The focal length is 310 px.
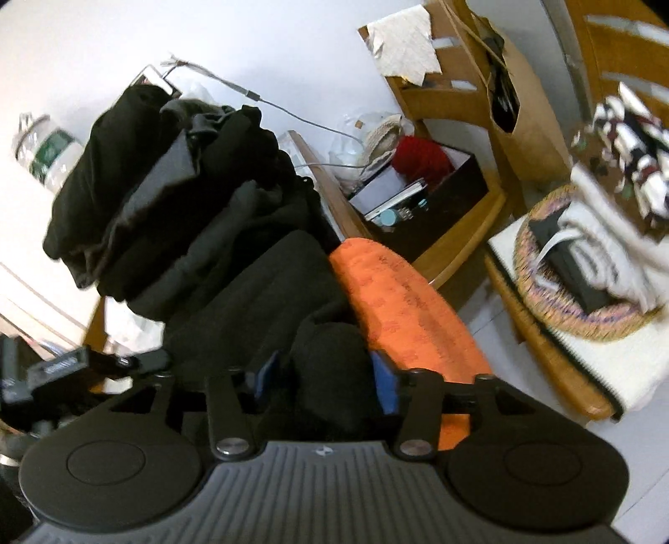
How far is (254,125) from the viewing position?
0.247 meters

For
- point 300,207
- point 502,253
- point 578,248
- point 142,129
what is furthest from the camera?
point 502,253

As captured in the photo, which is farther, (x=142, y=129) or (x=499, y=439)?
(x=142, y=129)

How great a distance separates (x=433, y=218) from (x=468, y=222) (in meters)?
0.099

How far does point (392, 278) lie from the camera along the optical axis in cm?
27.1

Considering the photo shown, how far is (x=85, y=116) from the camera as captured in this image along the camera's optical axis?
658 mm

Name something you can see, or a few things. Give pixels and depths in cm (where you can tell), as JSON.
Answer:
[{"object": "brown paper bag", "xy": [523, 84], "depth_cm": 42.8}, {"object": "black garment", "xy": [268, 301]}, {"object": "orange cloth", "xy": [402, 301], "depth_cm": 24.7}, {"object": "black box", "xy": [443, 188], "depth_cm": 64.8}, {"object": "plastic bottle", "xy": [46, 155]}]

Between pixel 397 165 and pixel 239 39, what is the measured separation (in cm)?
60.1

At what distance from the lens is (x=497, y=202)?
66.5 cm

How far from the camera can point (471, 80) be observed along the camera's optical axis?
0.519 m

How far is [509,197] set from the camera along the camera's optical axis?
65.6 cm

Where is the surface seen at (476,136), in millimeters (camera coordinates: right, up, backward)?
(395, 383, -684)

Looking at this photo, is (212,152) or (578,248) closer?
(212,152)

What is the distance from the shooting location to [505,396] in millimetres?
72

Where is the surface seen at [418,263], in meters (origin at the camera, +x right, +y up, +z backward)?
(0.213, 0.046, -0.695)

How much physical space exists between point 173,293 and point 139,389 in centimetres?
24.6

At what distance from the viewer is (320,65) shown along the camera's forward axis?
77.8 centimetres

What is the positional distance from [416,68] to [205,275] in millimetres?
774
